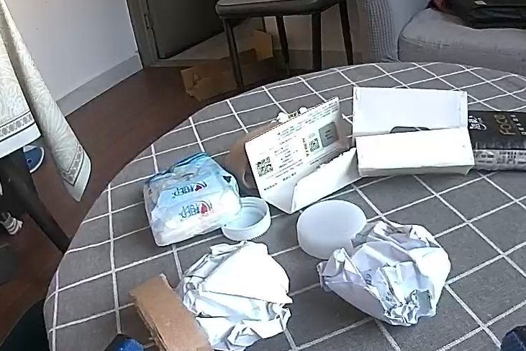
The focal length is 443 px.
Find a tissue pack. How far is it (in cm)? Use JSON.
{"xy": [188, 207], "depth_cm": 24.5}
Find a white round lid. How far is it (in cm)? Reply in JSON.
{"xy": [330, 227], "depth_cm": 24.2}
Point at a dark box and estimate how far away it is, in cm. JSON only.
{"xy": [514, 151], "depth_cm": 27.4}
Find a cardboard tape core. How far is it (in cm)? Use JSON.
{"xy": [170, 326], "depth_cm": 16.3}
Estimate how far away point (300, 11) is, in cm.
132.7
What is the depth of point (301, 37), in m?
1.851
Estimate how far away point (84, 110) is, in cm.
196.9
